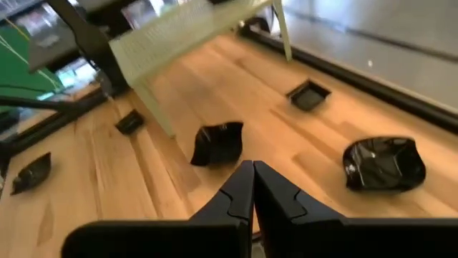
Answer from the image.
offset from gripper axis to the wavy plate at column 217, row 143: left 3.9 cm, down 11.3 cm
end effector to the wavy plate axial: 28.1 cm
